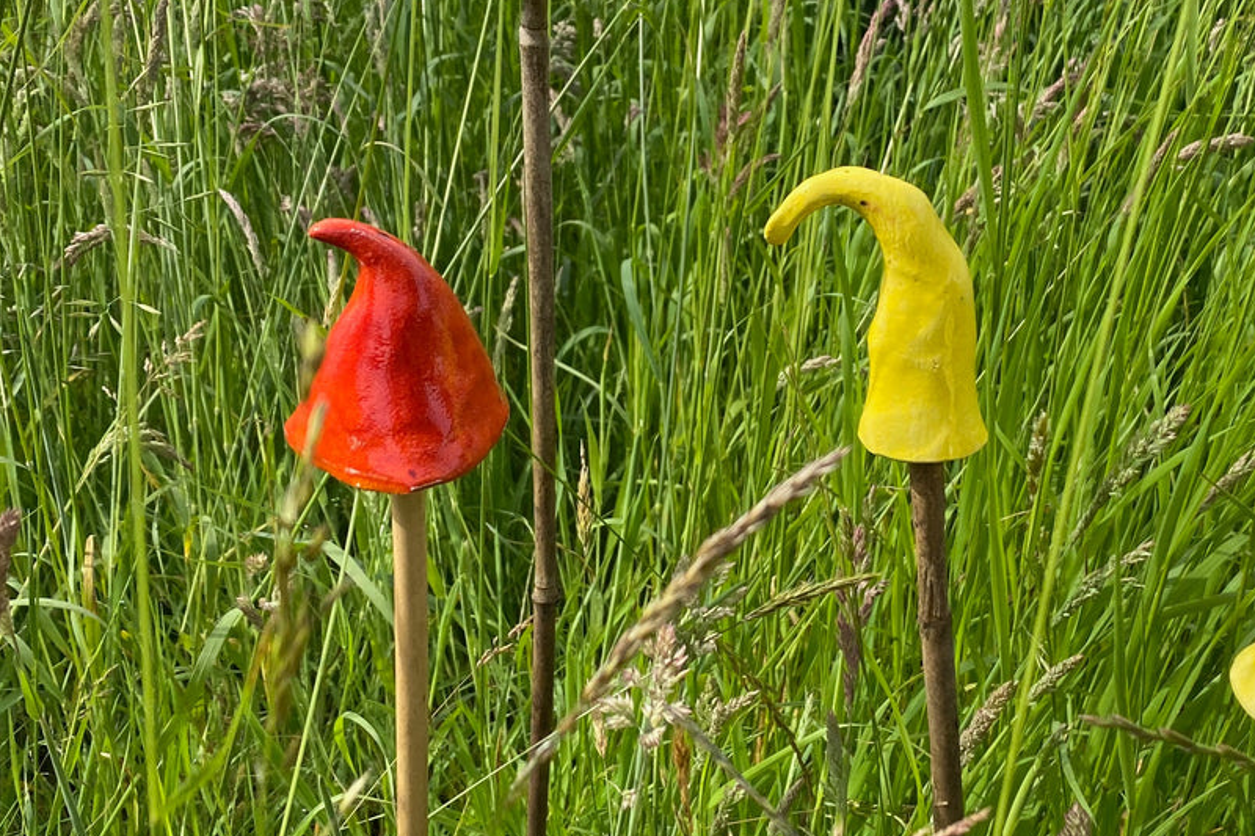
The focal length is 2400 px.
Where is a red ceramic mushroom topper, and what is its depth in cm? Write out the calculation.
Position in the image: (397, 375)
Endpoints: (380, 229), (411, 493)
Size in the image = sqrt((411 - 380)^2 + (493 - 229)^2) = 266 px
Physical size ≈ 9.0 cm
Distance from the camera = focal length * physical size / size in the image = 2400 * 9.0 / 266 = 81.2 cm
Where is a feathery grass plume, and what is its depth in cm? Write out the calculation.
Position in the image: (692, 585)
Endpoints: (529, 758), (835, 447)
Size in the image = sqrt((835 - 529)^2 + (758 - 447)^2) = 436 px
Physical size ≈ 13.1 cm
Distance from the camera = focal length * physical size / size in the image = 2400 * 13.1 / 436 = 72.1 cm
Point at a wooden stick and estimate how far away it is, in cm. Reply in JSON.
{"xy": [548, 493], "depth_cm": 98.2}
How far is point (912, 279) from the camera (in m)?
0.785
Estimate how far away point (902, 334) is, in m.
0.789
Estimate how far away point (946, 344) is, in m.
0.790
